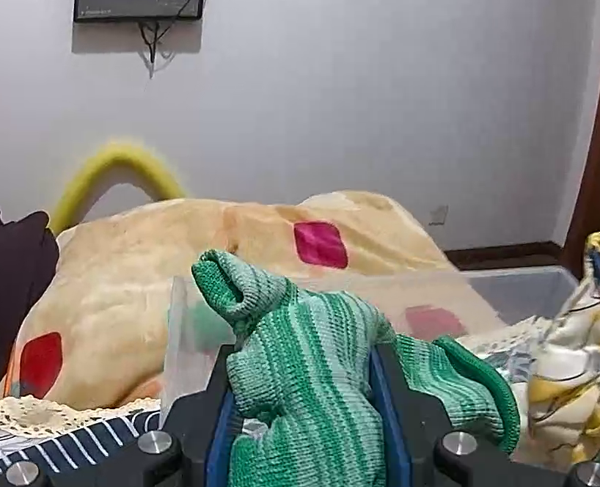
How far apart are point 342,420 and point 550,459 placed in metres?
0.10

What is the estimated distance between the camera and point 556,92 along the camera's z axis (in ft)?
5.95

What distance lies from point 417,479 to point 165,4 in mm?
1372

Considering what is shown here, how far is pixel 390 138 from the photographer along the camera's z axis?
1652 mm

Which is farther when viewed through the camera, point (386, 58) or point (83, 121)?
point (386, 58)

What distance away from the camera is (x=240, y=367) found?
0.323 feet

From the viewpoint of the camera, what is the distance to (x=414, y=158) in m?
1.73

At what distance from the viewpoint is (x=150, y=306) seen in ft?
1.73

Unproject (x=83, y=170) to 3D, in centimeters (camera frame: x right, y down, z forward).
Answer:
(-70.2, -23.6, 132.8)

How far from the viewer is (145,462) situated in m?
0.07

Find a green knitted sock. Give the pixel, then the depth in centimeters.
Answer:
(309, 431), 8.8 centimeters

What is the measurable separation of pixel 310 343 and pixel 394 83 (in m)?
1.61

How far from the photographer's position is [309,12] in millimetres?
1356

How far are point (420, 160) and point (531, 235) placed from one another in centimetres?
89.2

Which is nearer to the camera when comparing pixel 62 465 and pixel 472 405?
pixel 472 405

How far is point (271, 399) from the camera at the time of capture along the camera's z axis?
0.09 meters

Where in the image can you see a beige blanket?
(177, 270)

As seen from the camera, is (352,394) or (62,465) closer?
(352,394)

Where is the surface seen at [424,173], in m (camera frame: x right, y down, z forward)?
(0.504, -0.285, 1.770)
